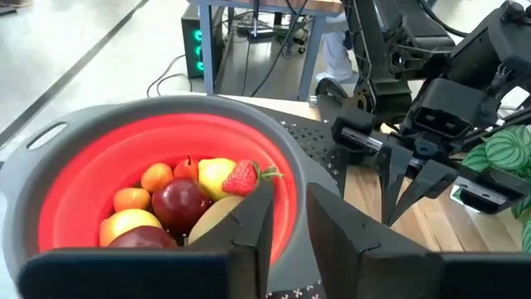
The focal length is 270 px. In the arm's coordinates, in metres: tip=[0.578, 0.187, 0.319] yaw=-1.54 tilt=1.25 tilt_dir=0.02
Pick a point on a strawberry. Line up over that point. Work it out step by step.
Strawberry: at (245, 176)
Spot straight below the gripper: (281, 275)
Gap right in the picture: about -0.025 m
Gap up in the picture: about 0.088 m
Picture right, in the arm's axes = (cos(yaw), sin(yaw)) = (cos(-1.54), sin(-1.54)) = (0.031, -1.000)
Picture up, in the arm's axes = (-sin(yaw), cos(yaw)) = (1.000, 0.031)
Move = gap right * picture right + gap up * picture up = -0.025 * (0.031, -1.000) + 0.088 * (1.000, 0.031) = (0.087, 0.028) m
Target = tip + move = (0.578, 0.187) + (0.087, 0.028) = (0.665, 0.215) m
Distance to move = sqrt(0.087^2 + 0.028^2) = 0.091 m
Lined up before moving (within 0.02 m)? 0.091 >= 0.02, so no
